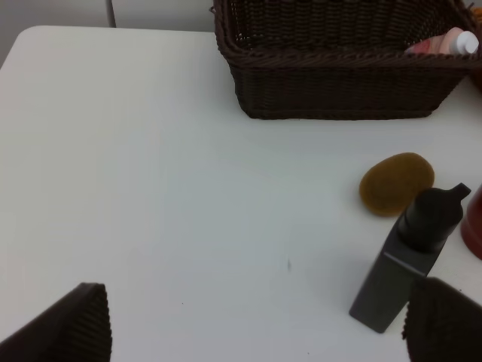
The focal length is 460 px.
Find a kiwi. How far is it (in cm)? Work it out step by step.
Pixel: (397, 183)
Edge pixels: (366, 207), (422, 158)
Apparent size = √((422 - 366)² + (207 - 158)²) = 74 px
Physical size ≈ 7.8 cm
Distance from the camera = focal length × physical size / apparent size = 460 × 7.8 / 74 = 48.5 cm
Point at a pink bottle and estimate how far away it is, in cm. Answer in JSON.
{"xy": [444, 41], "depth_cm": 56.4}
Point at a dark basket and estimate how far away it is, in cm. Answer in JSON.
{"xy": [339, 75], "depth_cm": 53.6}
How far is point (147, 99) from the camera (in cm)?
62.8
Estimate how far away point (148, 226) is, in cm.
49.0
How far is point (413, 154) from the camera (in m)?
0.490
